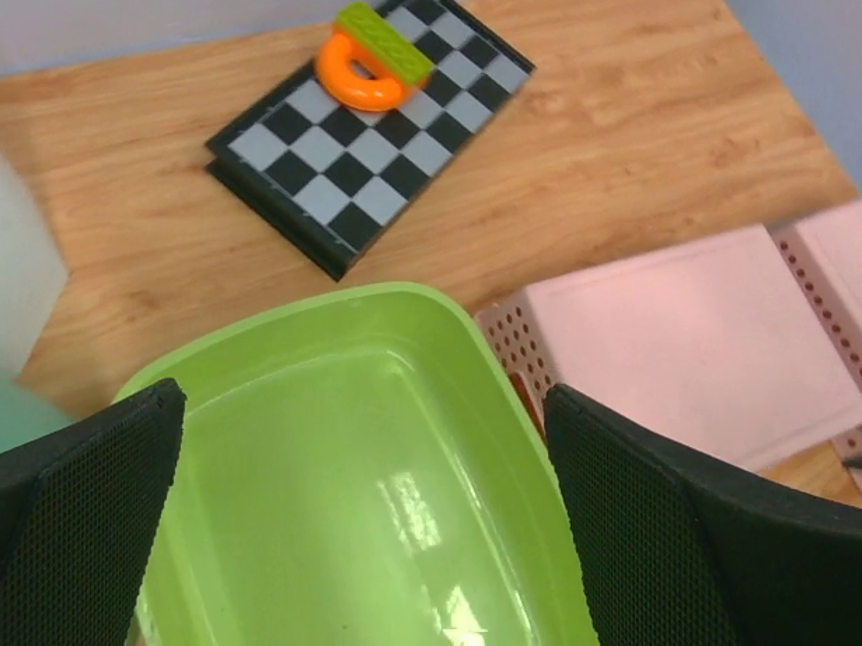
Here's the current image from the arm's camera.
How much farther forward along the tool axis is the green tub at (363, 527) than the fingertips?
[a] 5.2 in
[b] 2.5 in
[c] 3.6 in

c

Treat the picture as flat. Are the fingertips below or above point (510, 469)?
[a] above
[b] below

a

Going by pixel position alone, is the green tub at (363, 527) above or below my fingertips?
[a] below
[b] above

a

